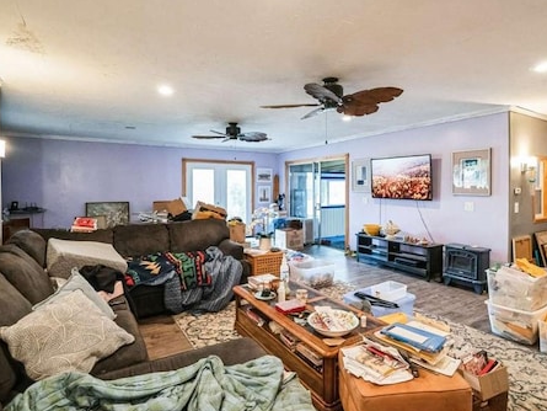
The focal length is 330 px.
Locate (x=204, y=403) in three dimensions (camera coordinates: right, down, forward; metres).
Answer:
(-0.26, 0.78, 1.36)

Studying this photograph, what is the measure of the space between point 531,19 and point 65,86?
4138 millimetres

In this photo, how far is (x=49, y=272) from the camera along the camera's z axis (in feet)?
10.1

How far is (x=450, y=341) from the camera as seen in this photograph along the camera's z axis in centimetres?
182

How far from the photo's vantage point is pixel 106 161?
24.2 feet

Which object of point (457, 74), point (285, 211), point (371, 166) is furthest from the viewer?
point (285, 211)

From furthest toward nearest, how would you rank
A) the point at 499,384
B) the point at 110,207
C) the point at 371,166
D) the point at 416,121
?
1. the point at 110,207
2. the point at 371,166
3. the point at 416,121
4. the point at 499,384

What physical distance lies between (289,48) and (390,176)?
12.0 feet

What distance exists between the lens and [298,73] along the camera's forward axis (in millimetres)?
2964

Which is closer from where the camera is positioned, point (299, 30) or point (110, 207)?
point (299, 30)

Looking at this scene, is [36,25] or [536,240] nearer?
[36,25]

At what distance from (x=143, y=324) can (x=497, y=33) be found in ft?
12.9

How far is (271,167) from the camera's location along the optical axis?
9.10 m

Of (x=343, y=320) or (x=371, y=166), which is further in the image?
(x=371, y=166)

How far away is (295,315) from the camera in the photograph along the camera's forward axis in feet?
7.66

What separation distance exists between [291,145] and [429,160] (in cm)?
389

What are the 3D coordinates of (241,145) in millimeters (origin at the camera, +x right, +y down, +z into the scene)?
(-736, -1483, 8243)

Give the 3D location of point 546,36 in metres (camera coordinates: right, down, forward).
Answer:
(1.89, -1.17, 2.07)

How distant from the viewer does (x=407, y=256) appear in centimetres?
491

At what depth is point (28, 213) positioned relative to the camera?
670cm

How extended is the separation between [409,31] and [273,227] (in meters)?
5.96

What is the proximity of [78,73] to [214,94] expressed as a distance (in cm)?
126

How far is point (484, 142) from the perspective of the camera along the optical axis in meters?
4.19
